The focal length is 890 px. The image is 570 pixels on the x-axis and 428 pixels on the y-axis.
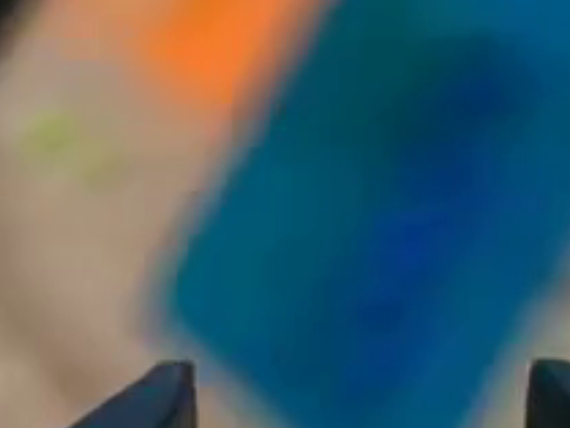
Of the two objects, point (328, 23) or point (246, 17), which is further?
point (246, 17)

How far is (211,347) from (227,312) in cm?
2.3

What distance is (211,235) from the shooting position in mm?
363

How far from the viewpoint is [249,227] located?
372 millimetres

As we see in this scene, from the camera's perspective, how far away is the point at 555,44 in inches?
13.59

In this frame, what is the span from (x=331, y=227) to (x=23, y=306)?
0.22 m

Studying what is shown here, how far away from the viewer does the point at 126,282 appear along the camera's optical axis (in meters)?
0.46

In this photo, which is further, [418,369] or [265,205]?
[265,205]

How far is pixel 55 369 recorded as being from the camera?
1.558 feet

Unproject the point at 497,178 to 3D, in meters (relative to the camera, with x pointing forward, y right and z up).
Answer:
(0.341, 0.082, 0.013)

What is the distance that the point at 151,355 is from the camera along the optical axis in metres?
0.43

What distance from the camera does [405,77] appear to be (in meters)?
0.39

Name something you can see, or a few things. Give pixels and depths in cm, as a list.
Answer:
- teal bin [413,219]: 35.8 cm

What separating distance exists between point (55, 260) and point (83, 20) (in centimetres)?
16.5

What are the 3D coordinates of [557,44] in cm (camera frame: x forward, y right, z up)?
(34.4, 10.6, 6.5)

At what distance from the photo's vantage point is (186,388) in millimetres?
96

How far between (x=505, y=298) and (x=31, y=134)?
35.4 cm
